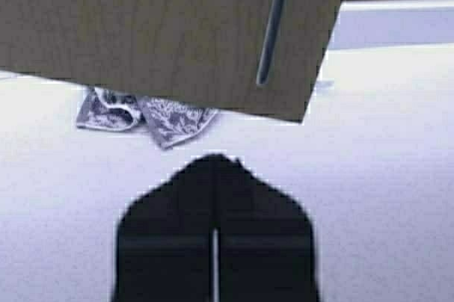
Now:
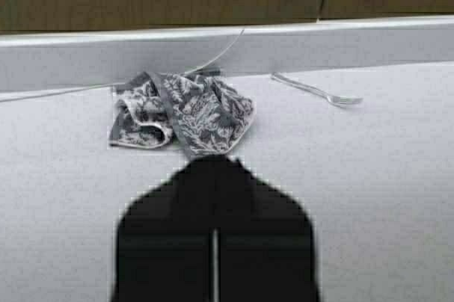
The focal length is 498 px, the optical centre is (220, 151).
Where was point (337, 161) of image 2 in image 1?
[307, 144]
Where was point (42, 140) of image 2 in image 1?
[8, 122]
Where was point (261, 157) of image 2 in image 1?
[230, 139]
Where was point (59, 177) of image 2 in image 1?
[25, 160]
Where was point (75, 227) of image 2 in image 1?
[41, 210]
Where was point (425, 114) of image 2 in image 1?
[396, 97]
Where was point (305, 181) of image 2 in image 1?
[274, 163]
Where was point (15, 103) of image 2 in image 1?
out of view
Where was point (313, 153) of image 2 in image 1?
[282, 135]
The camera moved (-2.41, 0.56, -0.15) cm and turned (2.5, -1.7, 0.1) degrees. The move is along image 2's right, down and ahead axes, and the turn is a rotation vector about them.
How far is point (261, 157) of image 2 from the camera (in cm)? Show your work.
In image 1: (230, 139)
Lens distortion: small
Without the rotation = (230, 139) rotated by (-2.5, 1.7, -0.1) degrees = (245, 161)
Shift in x = 245 - 261 = -16 px
Pixels from centre = 245 - 220 = 25 px
Depth = (focal length × move right - pixels from centre × move ahead) / shift = (498 × (-2.41) - 25 × (-0.15)) / (-16) = (-1200.18 - (-3.75)) / (-16) = -1196.43 / (-16) = 74.8 cm
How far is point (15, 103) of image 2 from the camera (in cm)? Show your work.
In image 1: out of view, so can't triangulate
Depth ≈ 77.9 cm
